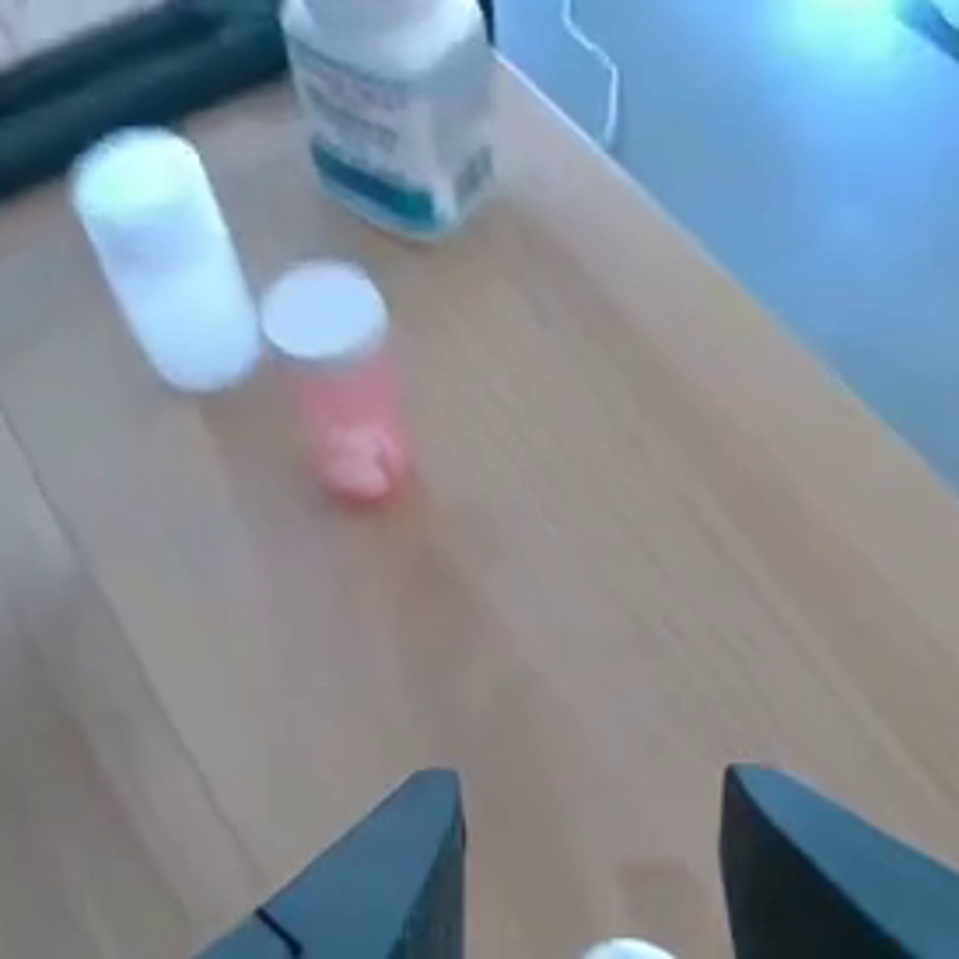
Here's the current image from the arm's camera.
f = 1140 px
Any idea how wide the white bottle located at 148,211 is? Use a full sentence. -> The width of the white bottle located at 148,211 is 3.3 cm.
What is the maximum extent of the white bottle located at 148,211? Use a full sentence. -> In the real world, the longest dimension of the white bottle located at 148,211 is about 6.9 cm.
